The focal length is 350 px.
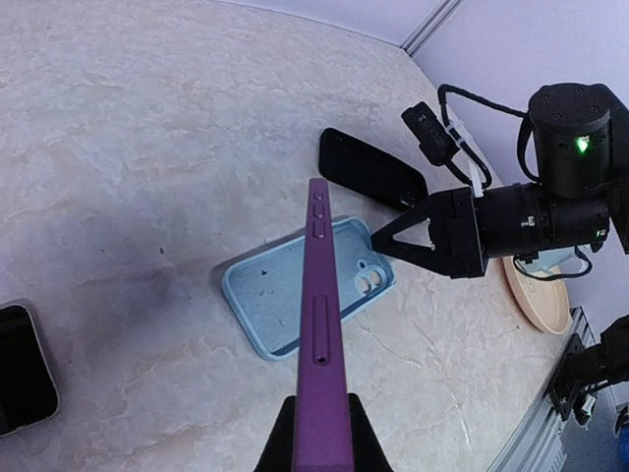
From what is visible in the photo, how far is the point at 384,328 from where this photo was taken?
29.4 centimetres

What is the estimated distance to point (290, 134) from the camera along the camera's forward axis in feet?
1.18

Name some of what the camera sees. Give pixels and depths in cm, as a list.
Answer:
- table (147, 147): 26.1 cm

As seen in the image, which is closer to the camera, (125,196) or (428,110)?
(125,196)

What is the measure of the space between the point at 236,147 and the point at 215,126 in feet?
0.10

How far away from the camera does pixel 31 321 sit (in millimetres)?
153

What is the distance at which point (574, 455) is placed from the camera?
34.8cm

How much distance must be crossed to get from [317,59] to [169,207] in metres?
0.35

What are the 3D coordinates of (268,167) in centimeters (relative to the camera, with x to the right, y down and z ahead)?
(-4.4, -6.4, 31.8)

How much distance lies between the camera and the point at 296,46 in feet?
1.53

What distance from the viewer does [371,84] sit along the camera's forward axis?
52.7cm

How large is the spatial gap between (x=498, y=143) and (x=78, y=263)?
2.479 ft

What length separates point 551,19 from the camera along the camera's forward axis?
0.50 metres

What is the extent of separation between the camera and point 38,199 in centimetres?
19.3

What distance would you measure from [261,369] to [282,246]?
0.10 meters

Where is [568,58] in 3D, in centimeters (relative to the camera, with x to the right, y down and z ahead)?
(50.9, -35.8, 50.3)

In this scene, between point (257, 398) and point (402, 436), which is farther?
point (402, 436)

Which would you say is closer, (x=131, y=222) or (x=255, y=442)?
(x=255, y=442)
